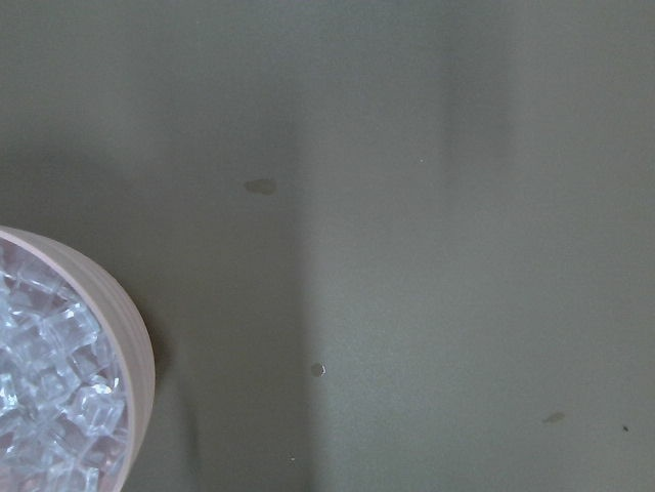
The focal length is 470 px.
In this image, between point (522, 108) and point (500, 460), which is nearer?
point (522, 108)

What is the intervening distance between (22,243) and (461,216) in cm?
26.1

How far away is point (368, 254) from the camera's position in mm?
329

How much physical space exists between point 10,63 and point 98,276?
0.590 feet

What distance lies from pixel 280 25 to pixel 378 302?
200mm

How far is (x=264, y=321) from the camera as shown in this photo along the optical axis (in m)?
0.34

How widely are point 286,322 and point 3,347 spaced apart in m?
0.18

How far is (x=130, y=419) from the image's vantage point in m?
0.25

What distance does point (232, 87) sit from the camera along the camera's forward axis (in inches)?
12.71

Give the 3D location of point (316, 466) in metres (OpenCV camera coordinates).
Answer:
(-0.009, 0.164, 0.349)

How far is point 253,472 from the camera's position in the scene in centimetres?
35.3

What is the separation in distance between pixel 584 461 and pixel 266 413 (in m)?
0.23

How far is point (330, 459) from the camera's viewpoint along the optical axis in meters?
0.35

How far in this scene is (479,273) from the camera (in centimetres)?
32.5

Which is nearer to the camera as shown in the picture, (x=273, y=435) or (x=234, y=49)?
(x=234, y=49)

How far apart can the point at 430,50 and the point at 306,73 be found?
0.08 meters

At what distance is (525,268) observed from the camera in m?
0.32

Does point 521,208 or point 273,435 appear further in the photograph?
point 273,435

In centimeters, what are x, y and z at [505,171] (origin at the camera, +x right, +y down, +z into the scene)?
(11.8, -4.9, 31.6)

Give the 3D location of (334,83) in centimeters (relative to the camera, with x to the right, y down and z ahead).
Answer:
(0.4, -10.8, 31.8)

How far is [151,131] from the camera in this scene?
330 millimetres
